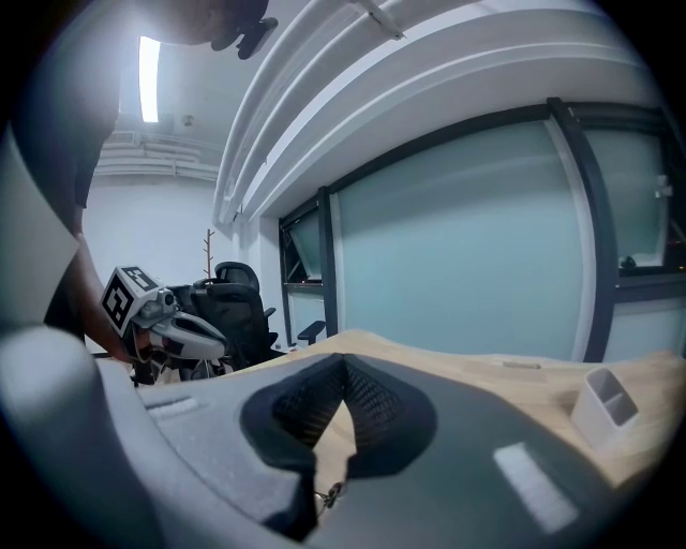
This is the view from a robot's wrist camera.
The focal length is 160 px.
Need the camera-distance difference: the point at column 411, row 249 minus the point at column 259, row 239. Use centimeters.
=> Estimated -93.6 centimetres.
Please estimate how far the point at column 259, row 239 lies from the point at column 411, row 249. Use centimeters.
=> My estimate is 176.7 centimetres.
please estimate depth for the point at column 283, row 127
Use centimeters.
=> Estimated at 84.9 centimetres.
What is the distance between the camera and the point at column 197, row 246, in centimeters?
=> Close to 195.2 centimetres.
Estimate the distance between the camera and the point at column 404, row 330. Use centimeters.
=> Somewhere near 100.1 centimetres.
